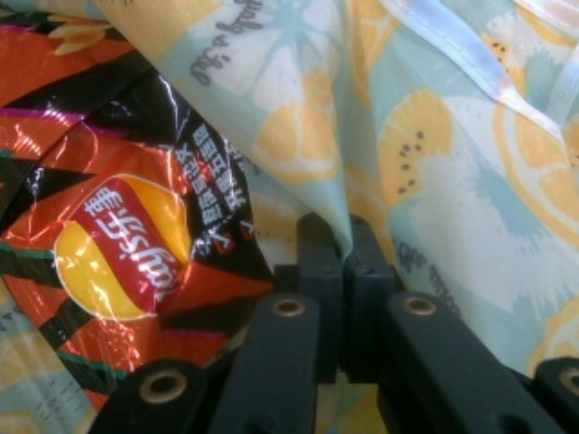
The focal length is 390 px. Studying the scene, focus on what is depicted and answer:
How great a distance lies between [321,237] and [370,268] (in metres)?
0.01

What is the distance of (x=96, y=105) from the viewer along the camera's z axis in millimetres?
95

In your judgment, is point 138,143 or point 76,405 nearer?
point 138,143

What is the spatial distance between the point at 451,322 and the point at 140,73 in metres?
0.09

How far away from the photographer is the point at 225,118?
88mm

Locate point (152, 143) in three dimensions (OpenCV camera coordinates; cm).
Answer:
(-3.5, -1.9, 10.1)

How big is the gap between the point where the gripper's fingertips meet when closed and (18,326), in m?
0.11

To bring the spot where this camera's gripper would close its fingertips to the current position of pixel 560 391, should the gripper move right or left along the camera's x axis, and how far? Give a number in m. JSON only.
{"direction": "right", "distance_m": 0.027}

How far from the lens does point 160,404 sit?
0.171 feet

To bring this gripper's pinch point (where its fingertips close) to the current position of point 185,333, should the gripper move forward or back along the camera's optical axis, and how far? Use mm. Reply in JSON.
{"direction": "back", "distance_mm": 19}

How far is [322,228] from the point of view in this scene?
94 mm

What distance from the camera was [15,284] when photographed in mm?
95

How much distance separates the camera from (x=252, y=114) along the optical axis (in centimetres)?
8.7

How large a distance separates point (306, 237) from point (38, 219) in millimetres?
66

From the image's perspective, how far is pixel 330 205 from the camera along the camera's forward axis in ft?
0.29

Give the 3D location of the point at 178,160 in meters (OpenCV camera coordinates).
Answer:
(-0.029, -0.015, 0.102)

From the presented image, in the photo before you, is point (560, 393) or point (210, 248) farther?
point (210, 248)

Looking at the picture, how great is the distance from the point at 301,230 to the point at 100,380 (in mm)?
59

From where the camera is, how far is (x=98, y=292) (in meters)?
0.11

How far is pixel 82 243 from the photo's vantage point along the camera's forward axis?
0.11m

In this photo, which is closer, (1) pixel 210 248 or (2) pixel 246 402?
(2) pixel 246 402

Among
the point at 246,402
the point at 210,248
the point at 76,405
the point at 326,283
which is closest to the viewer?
the point at 246,402

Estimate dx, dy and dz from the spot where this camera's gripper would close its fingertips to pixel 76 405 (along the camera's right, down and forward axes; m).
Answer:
(-0.080, 0.056, 0.017)

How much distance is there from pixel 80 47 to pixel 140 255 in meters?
0.06

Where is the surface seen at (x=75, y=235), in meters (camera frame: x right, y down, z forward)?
(-0.061, 0.005, 0.112)

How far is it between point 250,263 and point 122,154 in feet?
0.14

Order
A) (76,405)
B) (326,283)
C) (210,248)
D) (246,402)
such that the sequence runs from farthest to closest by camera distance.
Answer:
(76,405) > (210,248) > (326,283) > (246,402)
